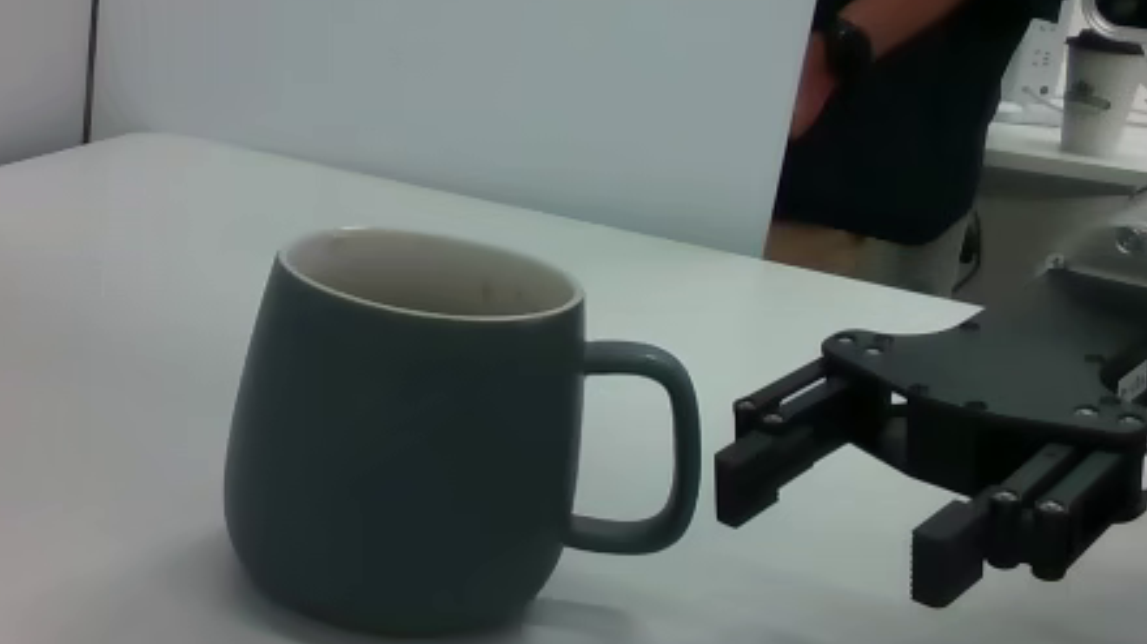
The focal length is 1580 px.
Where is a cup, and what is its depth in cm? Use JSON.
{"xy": [405, 434], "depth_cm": 38.7}
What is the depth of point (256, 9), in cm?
88.4
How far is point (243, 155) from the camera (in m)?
0.92
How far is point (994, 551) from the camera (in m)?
0.34
